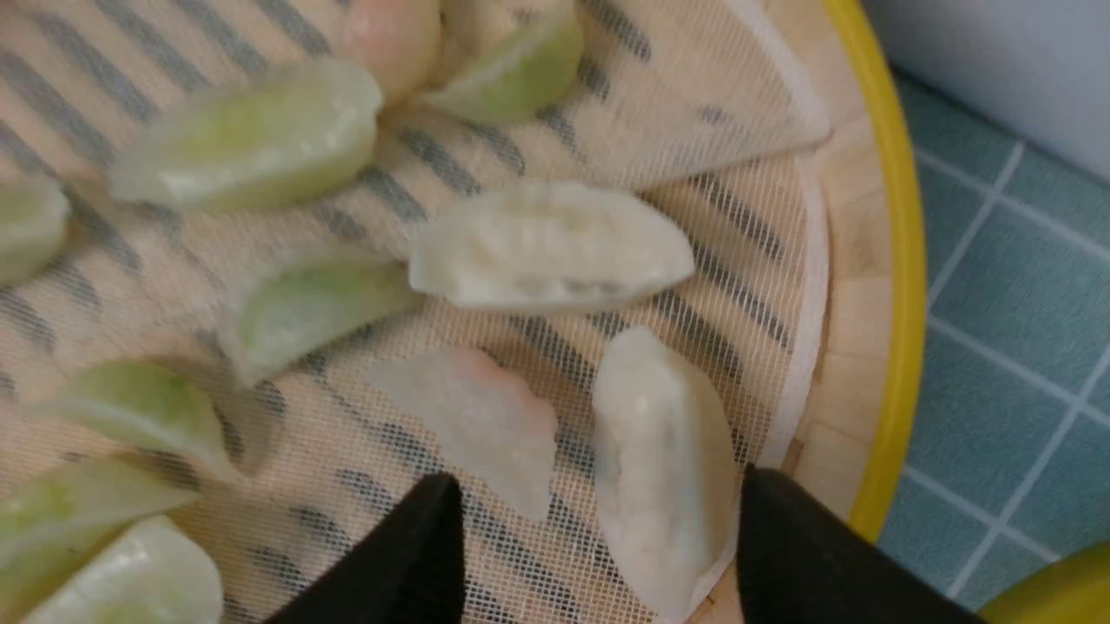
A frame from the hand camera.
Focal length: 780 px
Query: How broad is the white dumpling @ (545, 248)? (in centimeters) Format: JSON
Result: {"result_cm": 3.0}
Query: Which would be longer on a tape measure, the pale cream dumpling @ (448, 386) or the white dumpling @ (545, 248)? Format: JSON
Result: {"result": "white dumpling"}
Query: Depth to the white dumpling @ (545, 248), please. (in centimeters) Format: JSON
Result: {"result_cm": 17.7}
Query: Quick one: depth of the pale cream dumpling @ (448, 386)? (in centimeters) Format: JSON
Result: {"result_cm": 18.3}
